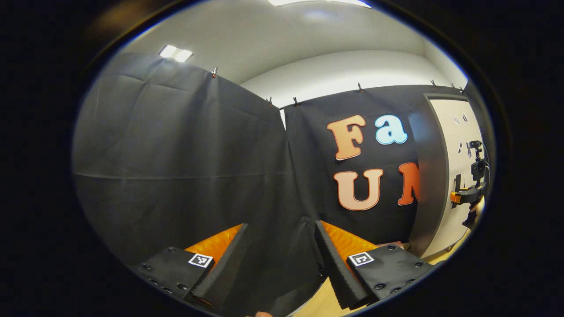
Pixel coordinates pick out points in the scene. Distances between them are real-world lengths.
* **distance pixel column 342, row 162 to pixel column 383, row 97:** 61.4 cm
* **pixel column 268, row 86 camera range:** 173.3 cm
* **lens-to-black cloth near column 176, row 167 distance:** 34.7 cm
